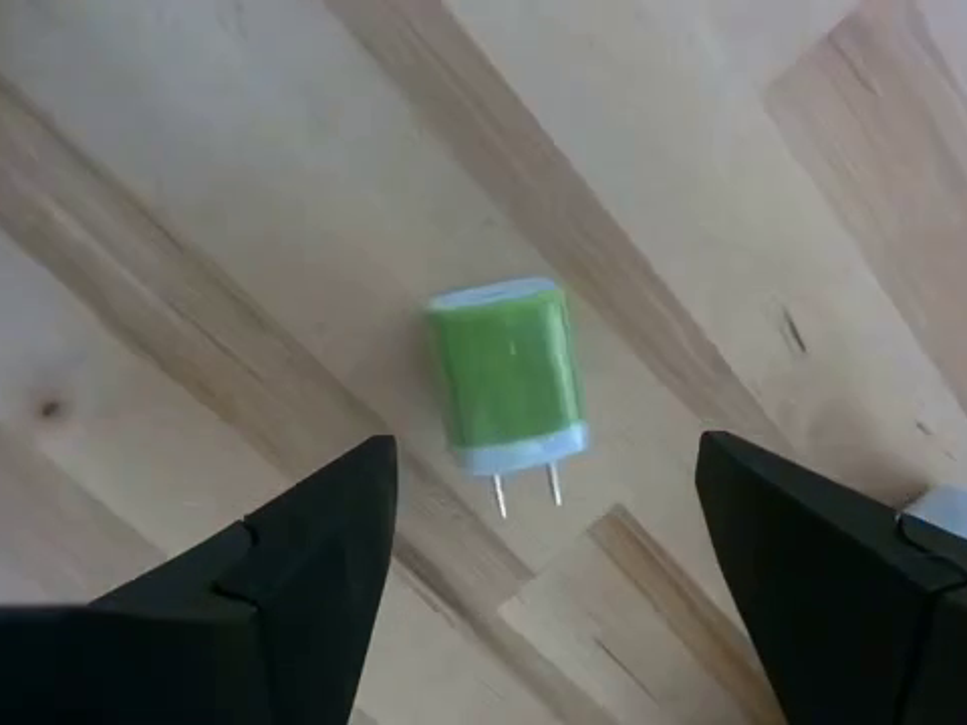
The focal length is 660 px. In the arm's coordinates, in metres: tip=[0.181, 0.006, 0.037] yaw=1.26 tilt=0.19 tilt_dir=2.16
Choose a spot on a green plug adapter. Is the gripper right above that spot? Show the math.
Green plug adapter: at (506, 393)
Where the gripper would land: (541, 426)
Offset right in the image ≈ -0.007 m
Offset up in the image ≈ 0.006 m
Image right, in the arm's axes = (cos(yaw), sin(yaw)) = (cos(1.26), sin(1.26)) = (0.306, 0.952)
Image up, in the arm's axes = (-sin(yaw), cos(yaw)) = (-0.952, 0.306)
Move = offset right · image right + offset up · image up = -0.007 · (0.306, 0.952) + 0.006 · (-0.952, 0.306) = (-0.008, -0.005) m
New position = tip + move = (0.181, 0.006) + (-0.008, -0.005) = (0.173, 0.001) m
Distance to move = √((-0.008)² + (-0.005)²) = 0.009 m
Lined up (within 0.02 m)? 0.009 < 0.02, so yes
